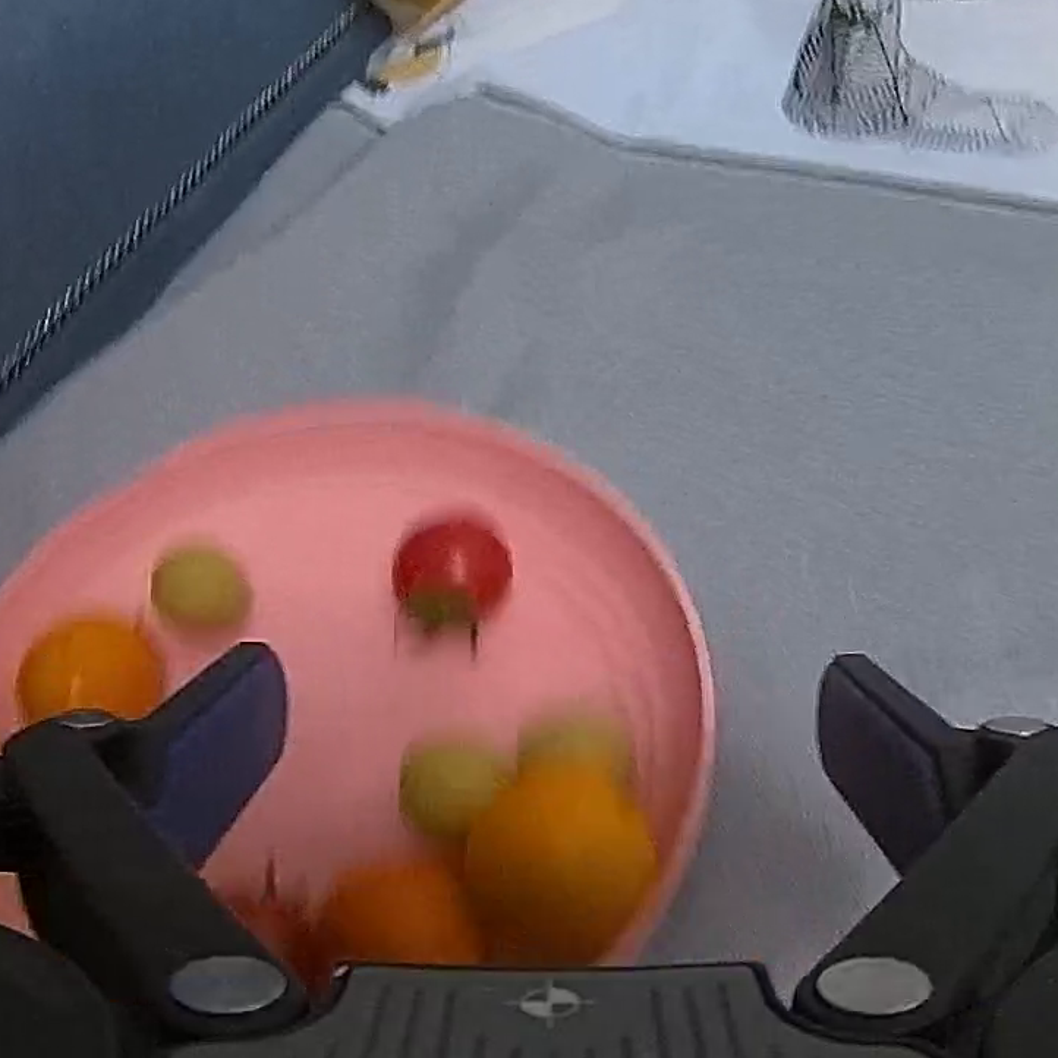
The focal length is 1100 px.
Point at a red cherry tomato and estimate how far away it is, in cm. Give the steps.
Location: (452, 569)
Opposite edges: (439, 636), (464, 511)
Size in pixels = sqrt((464 - 439)^2 + (636 - 511)^2) = 127 px
Physical size ≈ 3.2 cm
Depth = focal length * physical size / size in pixels = 1100 * 3.2 / 127 = 27.7 cm
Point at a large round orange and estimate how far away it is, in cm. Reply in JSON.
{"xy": [561, 859], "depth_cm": 19.6}
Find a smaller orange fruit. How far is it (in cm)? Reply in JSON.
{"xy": [397, 910], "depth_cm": 19.4}
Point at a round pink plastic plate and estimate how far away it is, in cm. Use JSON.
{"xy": [331, 478], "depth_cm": 30.6}
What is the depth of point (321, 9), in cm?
48.1
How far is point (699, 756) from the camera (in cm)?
22.0
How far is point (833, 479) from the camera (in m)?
0.302
